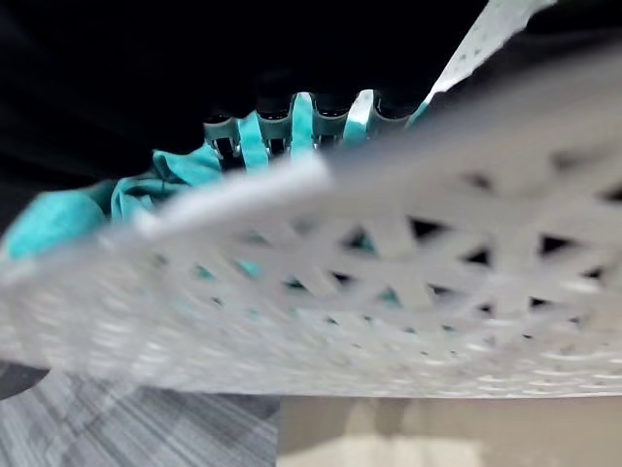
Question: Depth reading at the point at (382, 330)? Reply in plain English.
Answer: Roughly 97 mm.

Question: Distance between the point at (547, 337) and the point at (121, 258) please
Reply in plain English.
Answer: 117 mm or so.

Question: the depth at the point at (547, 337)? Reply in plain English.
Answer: Looks like 88 mm.

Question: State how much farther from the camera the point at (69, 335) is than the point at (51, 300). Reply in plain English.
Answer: 28 mm more distance.

